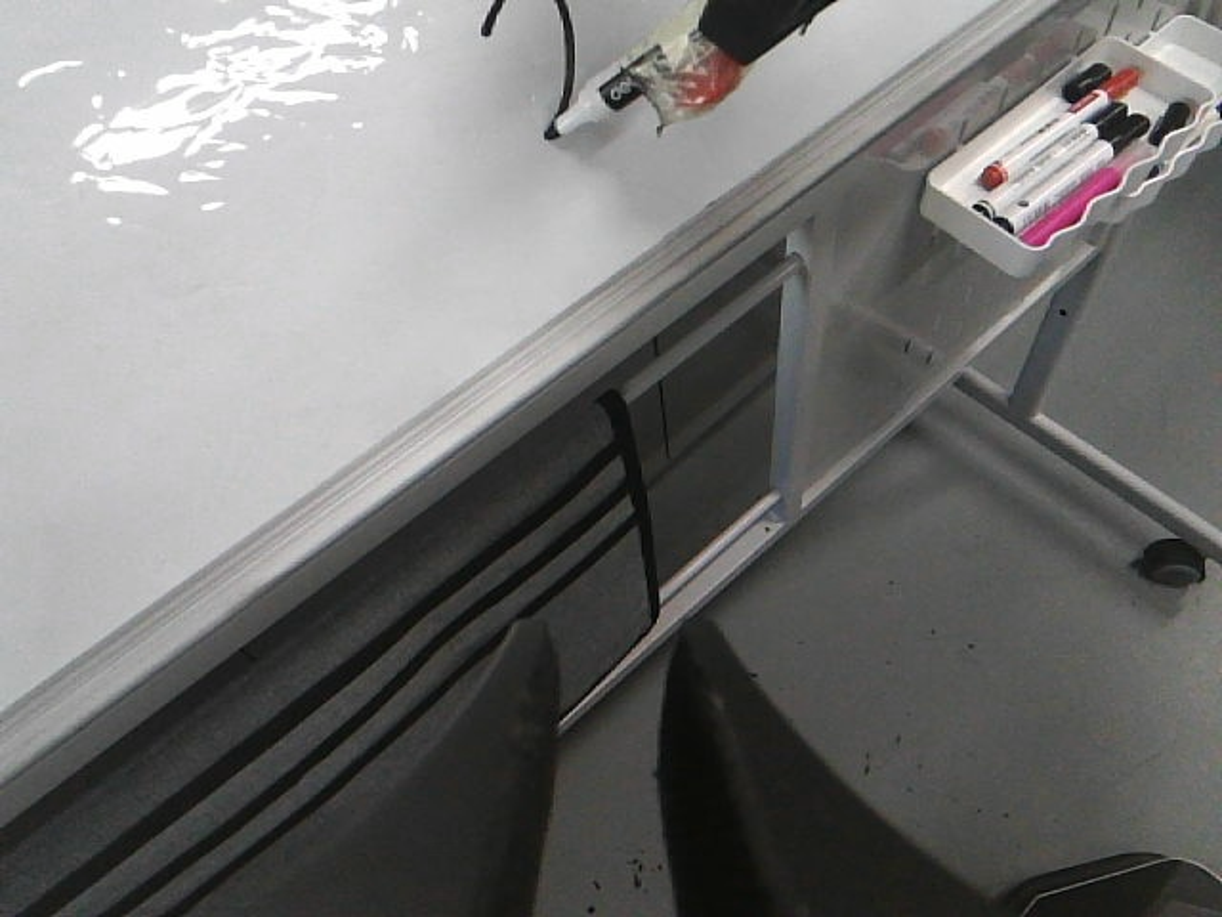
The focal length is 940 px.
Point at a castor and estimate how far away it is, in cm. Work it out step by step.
Position in the image: (1167, 560)
Edges: (1168, 537), (1168, 587)
Size in pixels = 587 - 537 = 50 px
Physical size ≈ 6.1 cm
Distance from the camera = focal length × physical size / size in pixels = 940 × 6.1 / 50 = 114.7 cm
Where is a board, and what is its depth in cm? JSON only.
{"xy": [289, 289], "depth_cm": 31.1}
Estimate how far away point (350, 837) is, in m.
0.068
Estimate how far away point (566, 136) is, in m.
0.350
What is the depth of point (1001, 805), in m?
1.027
